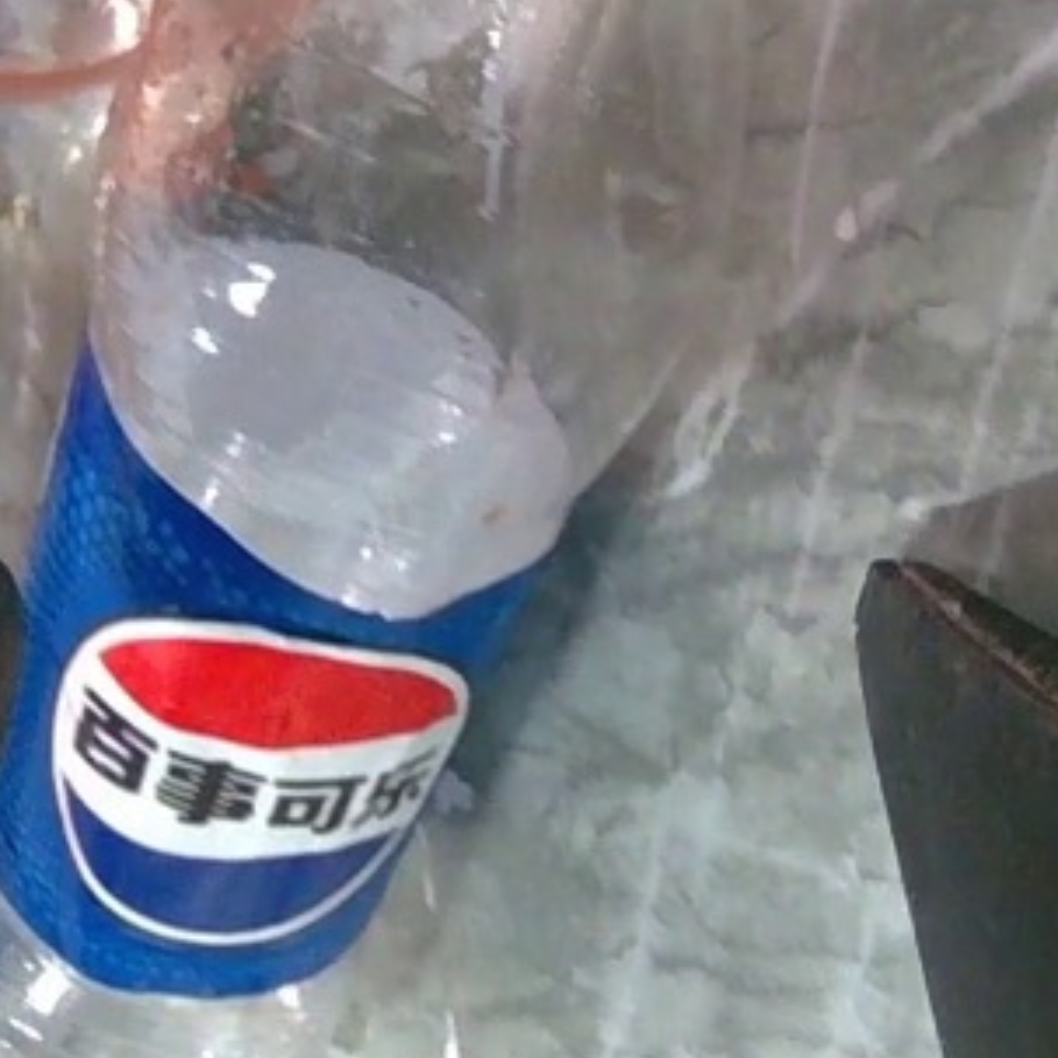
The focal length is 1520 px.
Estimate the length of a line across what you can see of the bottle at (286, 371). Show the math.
Actual size ≈ 5.7 cm
Edge pixels: (89, 332), (623, 439)
Apparent size = √((623 − 89)² + (439 − 332)²) = 545 px
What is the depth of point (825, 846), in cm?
16.7
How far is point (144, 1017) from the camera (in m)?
0.20
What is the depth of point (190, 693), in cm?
15.8
